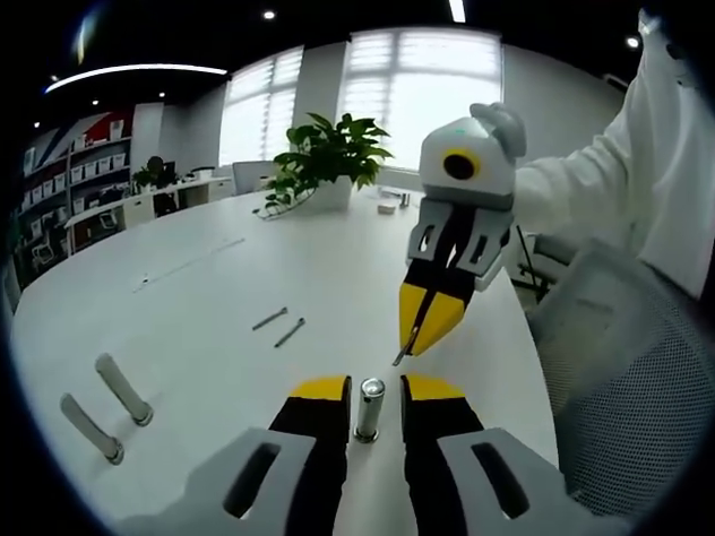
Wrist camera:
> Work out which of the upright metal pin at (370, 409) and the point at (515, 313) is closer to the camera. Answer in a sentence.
Out of the upright metal pin at (370, 409) and the point at (515, 313), closest to the camera is the upright metal pin at (370, 409).
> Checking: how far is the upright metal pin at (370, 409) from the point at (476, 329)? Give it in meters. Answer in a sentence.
The segment joining the upright metal pin at (370, 409) and the point at (476, 329) has a length of 0.204 m.
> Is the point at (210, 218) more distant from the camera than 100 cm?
No
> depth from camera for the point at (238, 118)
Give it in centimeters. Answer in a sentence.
The z-distance from the camera to the point at (238, 118) is 291.0 cm.
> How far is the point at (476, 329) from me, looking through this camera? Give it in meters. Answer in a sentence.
From the lens, the point at (476, 329) is about 0.267 m away.
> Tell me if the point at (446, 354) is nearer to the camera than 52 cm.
Yes
